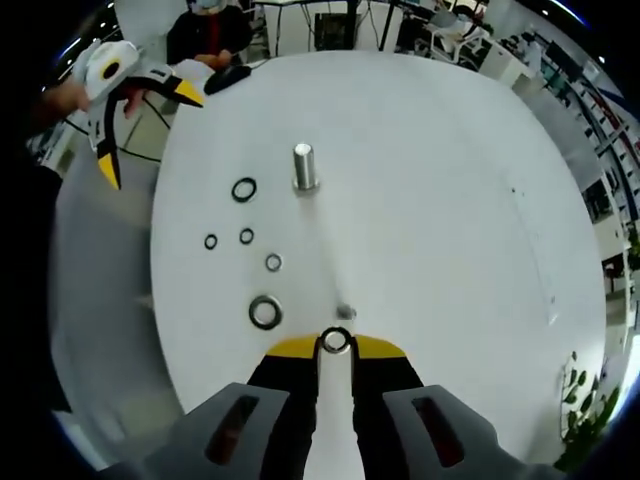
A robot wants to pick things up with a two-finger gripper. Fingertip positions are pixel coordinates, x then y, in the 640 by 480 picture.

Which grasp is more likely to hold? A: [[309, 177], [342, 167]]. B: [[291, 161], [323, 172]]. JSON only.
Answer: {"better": "B", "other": "finger_hits_object"}

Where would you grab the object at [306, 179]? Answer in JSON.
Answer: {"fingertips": [[290, 178], [321, 164]]}

